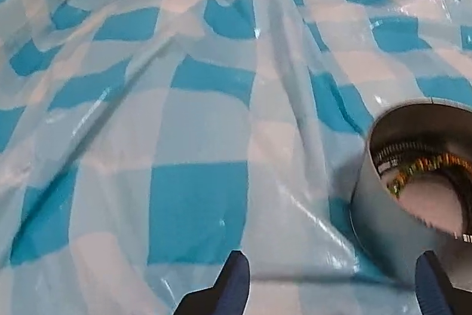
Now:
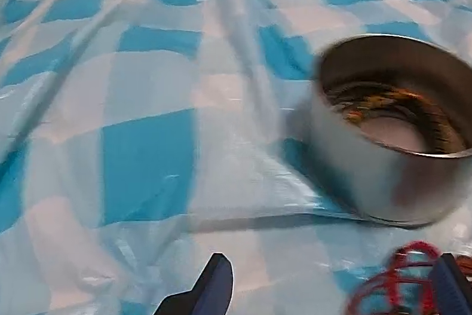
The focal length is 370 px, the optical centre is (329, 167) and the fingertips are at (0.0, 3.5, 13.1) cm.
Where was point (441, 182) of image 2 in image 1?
out of view
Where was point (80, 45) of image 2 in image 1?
[133, 76]
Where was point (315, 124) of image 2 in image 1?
[362, 184]
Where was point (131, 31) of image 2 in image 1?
[185, 65]
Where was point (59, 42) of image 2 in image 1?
[111, 67]
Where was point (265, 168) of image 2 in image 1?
[310, 226]
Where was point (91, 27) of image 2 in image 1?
[145, 58]
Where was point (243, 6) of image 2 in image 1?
[298, 49]
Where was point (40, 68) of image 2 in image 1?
[91, 95]
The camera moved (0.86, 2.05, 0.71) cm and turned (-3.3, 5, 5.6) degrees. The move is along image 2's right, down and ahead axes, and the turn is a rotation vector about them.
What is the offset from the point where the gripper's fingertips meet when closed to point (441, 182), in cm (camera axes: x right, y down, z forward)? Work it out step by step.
Same point in image 1: out of view, so can't triangulate
Estimated depth ≈ 15.8 cm
Right of the camera = (x - centre x) · depth / focal length = (441 - 329) · 15.8 / 370 = 4.8 cm
Down from the camera = (y - centre y) · depth / focal length = (182 - 167) · 15.8 / 370 = 0.6 cm
Offset = (right, down, depth) - fingertips = (4.8, 0.6, 15.8) - (0.0, 3.5, 13.1) = (4.8, -2.9, 2.7) cm
Between the fingers? no
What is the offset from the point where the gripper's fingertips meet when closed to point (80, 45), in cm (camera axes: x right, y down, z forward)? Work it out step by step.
Same point in image 1: (133, 76)
Lens distortion: too large to triangulate
Estimated depth ≈ 18.8 cm
Right of the camera ≈ -16.0 cm
Down from the camera ≈ -7.8 cm
Offset = (right, down, depth) - fingertips = (-16.0, -7.8, 18.8) - (0.0, 3.5, 13.1) = (-16.0, -11.3, 5.7) cm
Between the fingers? no
